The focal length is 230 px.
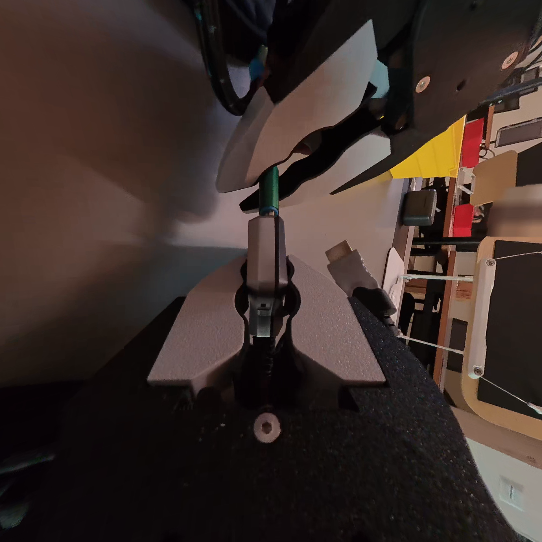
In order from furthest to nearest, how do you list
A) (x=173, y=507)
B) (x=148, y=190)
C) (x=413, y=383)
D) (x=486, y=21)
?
(x=148, y=190) > (x=486, y=21) > (x=413, y=383) > (x=173, y=507)

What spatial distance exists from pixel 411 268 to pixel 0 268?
14.600ft

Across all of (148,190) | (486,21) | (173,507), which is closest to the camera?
(173,507)

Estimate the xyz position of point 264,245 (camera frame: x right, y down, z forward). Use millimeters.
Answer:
(-3, -11, 102)

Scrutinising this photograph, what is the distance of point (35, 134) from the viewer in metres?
0.093

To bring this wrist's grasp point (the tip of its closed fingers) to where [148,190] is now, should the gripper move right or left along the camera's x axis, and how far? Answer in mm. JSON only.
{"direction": "left", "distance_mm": 67}

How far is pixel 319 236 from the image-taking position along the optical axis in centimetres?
27.1

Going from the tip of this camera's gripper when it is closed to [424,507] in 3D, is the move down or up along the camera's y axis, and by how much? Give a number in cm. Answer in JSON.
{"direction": "down", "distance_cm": 5.0}

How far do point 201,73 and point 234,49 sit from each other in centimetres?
3.4

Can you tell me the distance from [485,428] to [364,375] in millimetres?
5686

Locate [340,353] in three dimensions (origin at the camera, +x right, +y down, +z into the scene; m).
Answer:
(0.022, 0.026, 0.071)

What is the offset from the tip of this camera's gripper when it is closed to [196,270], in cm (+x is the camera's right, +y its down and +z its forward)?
(-4.9, 0.8, 0.9)

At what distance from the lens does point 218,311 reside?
8.6 centimetres

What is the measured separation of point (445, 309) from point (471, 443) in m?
3.397

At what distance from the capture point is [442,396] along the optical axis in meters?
0.061

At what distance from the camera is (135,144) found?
120 millimetres

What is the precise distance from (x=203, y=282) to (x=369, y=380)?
0.074 metres

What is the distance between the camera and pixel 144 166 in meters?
0.124

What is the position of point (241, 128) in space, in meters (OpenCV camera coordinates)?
(-0.013, -0.066, 0.104)

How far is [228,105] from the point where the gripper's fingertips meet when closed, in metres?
0.081

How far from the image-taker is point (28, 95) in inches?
3.58

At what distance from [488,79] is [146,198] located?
6.98 inches

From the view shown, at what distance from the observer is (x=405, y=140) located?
12.5 centimetres

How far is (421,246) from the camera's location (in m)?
2.894

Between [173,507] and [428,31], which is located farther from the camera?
[428,31]

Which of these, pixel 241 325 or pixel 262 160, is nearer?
pixel 241 325

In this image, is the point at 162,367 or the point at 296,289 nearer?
the point at 162,367
